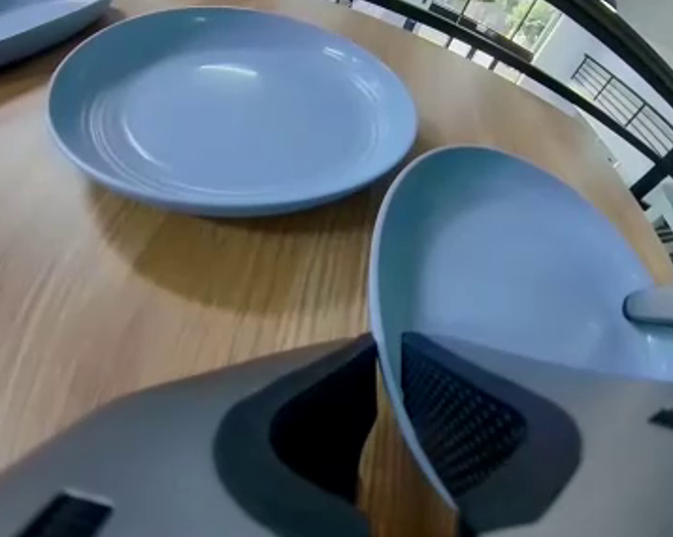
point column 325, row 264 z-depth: 5.7 in
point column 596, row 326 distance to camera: 6.2 in
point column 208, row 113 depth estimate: 6.5 in
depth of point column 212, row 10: 7.2 in
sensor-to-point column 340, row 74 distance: 8.5 in
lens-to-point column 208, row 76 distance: 7.2 in
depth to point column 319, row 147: 6.8 in
